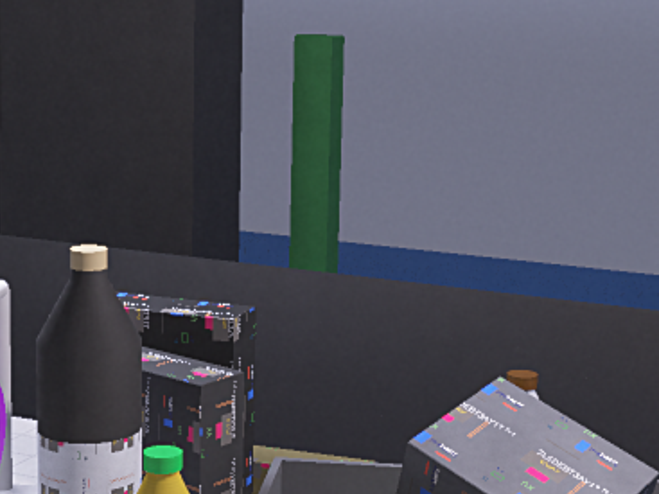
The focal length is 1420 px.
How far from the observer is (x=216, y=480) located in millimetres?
1301

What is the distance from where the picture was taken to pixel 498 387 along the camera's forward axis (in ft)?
4.165

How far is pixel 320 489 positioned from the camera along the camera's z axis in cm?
138.9

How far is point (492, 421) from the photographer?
122.8cm
